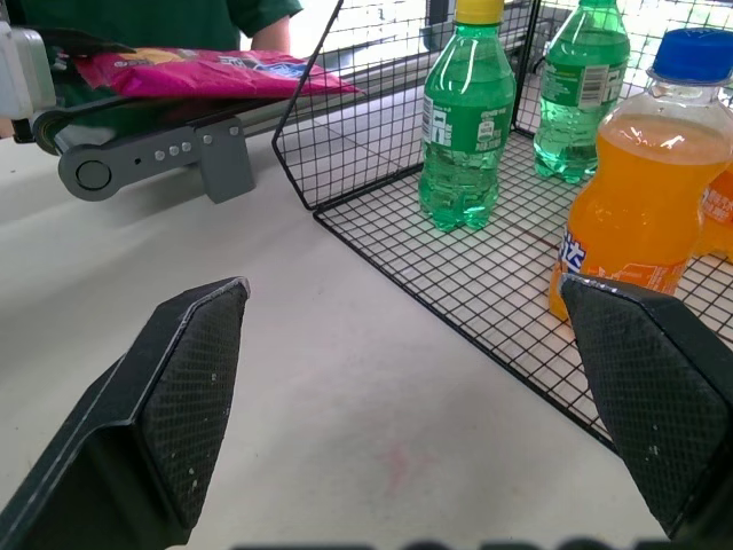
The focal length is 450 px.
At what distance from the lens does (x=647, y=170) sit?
19.9 centimetres

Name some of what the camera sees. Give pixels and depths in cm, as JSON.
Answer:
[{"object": "green bottle", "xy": [465, 122], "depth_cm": 29.4}, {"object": "bag", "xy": [207, 75], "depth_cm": 33.4}]

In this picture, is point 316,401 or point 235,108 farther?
point 235,108

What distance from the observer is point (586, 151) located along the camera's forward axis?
0.381m

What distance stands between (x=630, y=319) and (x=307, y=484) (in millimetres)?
167

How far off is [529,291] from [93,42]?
14.08 inches

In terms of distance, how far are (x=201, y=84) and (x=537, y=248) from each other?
10.67 inches

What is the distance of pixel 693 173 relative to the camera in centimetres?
19.4

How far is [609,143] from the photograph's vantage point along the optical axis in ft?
0.697

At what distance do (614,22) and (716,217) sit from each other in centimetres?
16.3

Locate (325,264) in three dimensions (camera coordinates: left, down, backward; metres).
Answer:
(0.025, -0.007, -0.325)

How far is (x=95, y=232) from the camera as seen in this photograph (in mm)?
363

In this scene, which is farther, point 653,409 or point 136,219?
point 136,219

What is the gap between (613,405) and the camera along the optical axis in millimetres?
81

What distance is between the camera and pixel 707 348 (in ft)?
0.215

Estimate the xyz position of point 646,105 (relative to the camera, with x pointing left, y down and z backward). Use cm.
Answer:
(-12.8, -7.5, -20.0)

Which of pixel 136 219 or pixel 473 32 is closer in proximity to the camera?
pixel 473 32

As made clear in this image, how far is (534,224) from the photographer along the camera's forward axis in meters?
0.357
